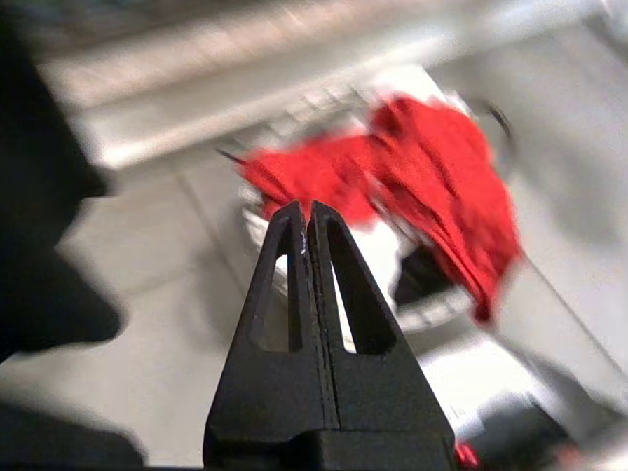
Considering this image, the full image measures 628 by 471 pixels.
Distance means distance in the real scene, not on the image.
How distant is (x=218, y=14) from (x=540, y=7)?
0.930 metres

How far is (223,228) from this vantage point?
0.959m

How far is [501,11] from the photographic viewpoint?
121.8 cm

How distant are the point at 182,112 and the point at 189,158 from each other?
12.4cm

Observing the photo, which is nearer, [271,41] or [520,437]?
[520,437]

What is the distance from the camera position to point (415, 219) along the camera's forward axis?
23.86 inches

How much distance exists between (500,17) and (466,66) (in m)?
0.140

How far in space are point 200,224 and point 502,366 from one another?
0.604 metres

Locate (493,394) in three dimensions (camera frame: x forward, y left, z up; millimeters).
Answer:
(662, -242, -217)

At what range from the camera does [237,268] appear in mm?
927

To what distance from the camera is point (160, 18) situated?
0.783m

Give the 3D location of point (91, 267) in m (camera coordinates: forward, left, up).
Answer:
(0.859, 0.433, -0.062)

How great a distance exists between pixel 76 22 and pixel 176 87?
7.36 inches

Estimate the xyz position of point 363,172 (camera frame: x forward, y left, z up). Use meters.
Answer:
(0.628, -0.063, 0.084)

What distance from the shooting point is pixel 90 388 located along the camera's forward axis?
0.769m

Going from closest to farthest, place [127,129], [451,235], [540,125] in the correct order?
[451,235]
[127,129]
[540,125]

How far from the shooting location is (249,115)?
1.005 meters

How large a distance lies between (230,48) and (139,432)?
0.698m

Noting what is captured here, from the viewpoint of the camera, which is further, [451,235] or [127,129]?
[127,129]

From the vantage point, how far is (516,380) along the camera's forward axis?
676 millimetres

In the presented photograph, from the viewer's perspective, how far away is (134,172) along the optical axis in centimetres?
92.9

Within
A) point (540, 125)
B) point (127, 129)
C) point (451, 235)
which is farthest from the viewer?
point (540, 125)

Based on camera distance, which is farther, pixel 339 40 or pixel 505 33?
pixel 505 33
